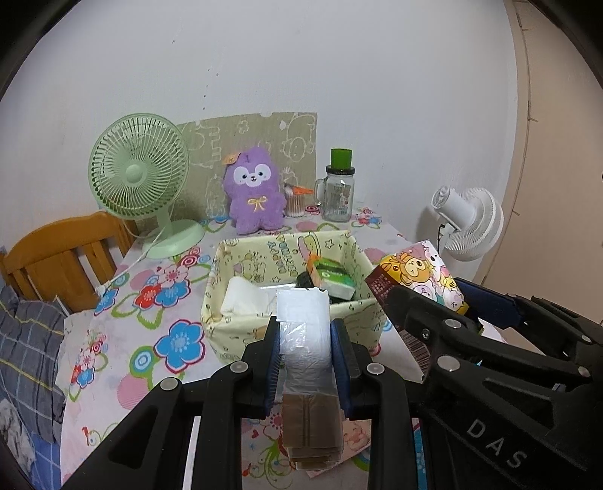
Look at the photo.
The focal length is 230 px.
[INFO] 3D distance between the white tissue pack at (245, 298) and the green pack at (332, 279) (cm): 11.0
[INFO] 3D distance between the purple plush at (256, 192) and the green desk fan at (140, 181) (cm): 26.3
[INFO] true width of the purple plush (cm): 12.5
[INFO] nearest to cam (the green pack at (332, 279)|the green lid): green pack
